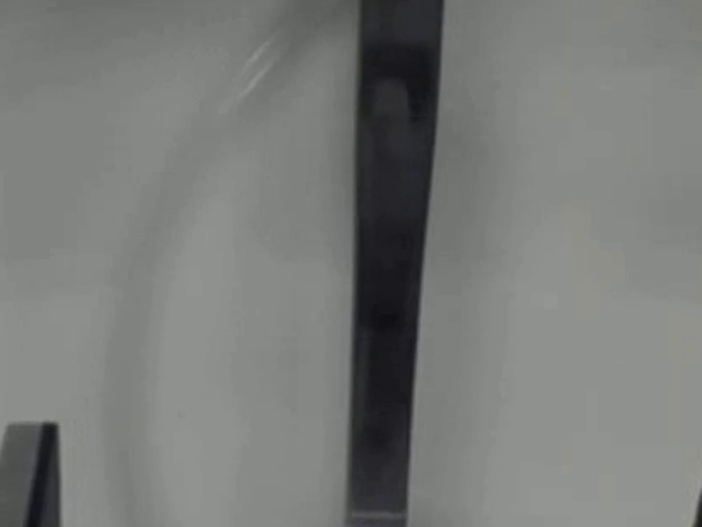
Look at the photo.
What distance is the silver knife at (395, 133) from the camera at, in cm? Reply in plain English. The distance from the camera to the silver knife at (395, 133) is 18.6 centimetres.
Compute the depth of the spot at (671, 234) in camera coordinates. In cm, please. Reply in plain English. Along the camera's viewing axis, the spot at (671, 234) is 19.5 centimetres out.
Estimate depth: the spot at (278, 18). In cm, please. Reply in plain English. Measured from the camera, the spot at (278, 18) is 18.4 centimetres away.
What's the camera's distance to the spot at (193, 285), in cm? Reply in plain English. From the viewpoint of this photo, the spot at (193, 285) is 19.1 centimetres away.
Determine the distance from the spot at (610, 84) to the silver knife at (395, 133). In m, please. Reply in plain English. Between the spot at (610, 84) and the silver knife at (395, 133), the distance is 0.034 metres.
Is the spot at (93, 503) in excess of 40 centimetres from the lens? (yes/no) no
